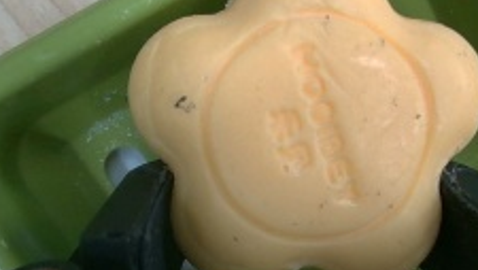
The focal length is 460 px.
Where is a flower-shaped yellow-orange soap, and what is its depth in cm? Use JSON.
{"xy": [309, 96], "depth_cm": 6.4}
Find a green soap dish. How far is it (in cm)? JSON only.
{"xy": [35, 124], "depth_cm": 10.8}
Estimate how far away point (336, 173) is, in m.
0.064
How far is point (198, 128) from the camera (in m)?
0.065
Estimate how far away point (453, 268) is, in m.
0.079
